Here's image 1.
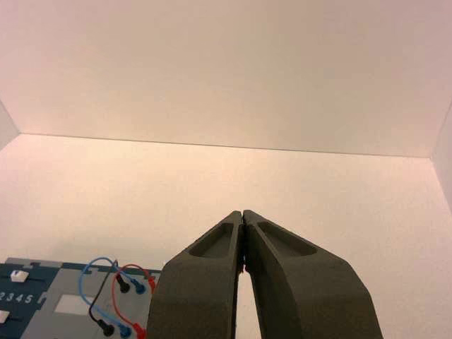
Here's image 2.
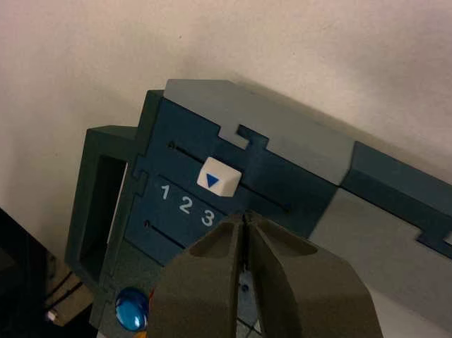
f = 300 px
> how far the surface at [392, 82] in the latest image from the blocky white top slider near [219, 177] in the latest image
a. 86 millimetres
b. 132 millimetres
b
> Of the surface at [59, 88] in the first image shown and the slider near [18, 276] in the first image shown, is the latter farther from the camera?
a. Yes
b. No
b
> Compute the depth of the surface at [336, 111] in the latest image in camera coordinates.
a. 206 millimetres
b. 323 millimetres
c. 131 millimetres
a
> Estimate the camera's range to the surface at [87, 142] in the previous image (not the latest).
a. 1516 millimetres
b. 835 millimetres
b
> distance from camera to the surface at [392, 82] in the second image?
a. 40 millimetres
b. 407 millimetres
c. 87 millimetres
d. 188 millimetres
d
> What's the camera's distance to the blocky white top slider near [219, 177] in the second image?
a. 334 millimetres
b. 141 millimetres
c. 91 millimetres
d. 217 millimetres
b
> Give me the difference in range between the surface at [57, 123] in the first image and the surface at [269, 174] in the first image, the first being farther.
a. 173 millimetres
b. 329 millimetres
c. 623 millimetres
a
